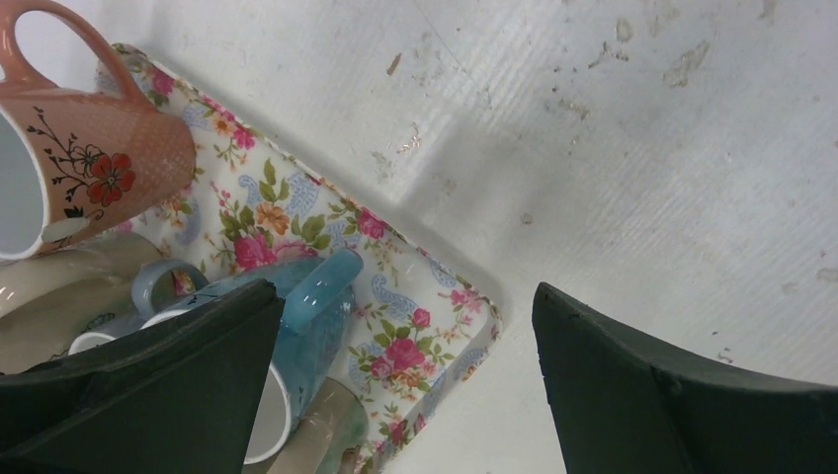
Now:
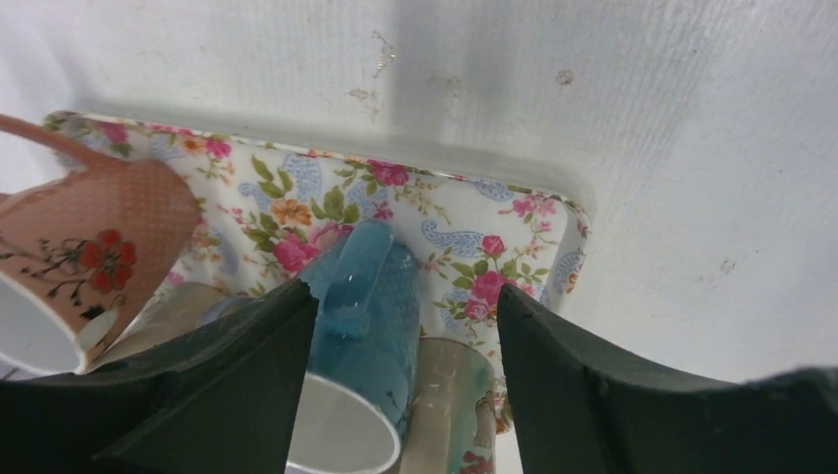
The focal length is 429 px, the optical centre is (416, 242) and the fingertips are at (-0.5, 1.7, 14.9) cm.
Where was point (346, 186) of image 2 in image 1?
[331, 218]
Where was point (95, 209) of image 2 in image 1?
[121, 133]
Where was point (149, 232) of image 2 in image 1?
[152, 173]
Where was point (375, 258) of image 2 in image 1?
[345, 279]
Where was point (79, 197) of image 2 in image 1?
[113, 117]
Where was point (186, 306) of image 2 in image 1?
[124, 251]
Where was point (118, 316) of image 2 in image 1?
[86, 226]
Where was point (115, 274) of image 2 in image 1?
[109, 191]
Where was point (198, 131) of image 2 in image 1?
[239, 119]
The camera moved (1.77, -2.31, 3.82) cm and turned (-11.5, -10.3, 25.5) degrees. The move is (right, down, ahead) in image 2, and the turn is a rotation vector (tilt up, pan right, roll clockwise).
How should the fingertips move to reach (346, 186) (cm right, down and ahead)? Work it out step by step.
Same point in image 1: (331, 218)
Lens distortion: small
Without the rotation = (331, 218) rotated by (11.5, 10.3, -25.5) degrees = (385, 156)
Disparity in x = 385 - 346 = 39 px
Pixels from centre = 385 - 416 = -31 px
Depth = (focal length × move right - pixels from centre × move ahead) / disparity = (429 × 1.77 - (-31) × 3.82) / 39 = (759.33 - (-118.42)) / 39 = 877.75 / 39 = 22.5 cm
Right of the camera = (x - centre x) × depth / focal length = (346 - 416) × 22.5 / 429 = -3.7 cm
Down from the camera = (y - centre y) × depth / focal length = (186 - 242) × 22.5 / 429 = -2.9 cm
From the fingertips = (right, down, depth) - fingertips = (-3.7, -2.9, 22.5) - (-0.5, 1.7, 14.9) = (-3.2, -4.6, 7.6) cm
Between the fingers? no
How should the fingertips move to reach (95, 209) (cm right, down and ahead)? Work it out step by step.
Same point in image 1: (121, 133)
Lens distortion: small
Without the rotation = (121, 133) rotated by (11.5, 10.3, -25.5) degrees = (178, 172)
Disparity in x = 178 - 95 = 83 px
Pixels from centre = 178 - 416 = -238 px
Depth = (focal length × move right - pixels from centre × move ahead) / disparity = (429 × 1.77 - (-238) × 3.82) / 83 = (759.33 - (-909.16)) / 83 = 1668.49 / 83 = 20.1 cm
Right of the camera ≈ -15.3 cm
Down from the camera ≈ -1.5 cm
From the fingertips = (right, down, depth) - fingertips = (-15.3, -1.5, 20.1) - (-0.5, 1.7, 14.9) = (-14.8, -3.2, 5.2) cm
Between the fingers? no
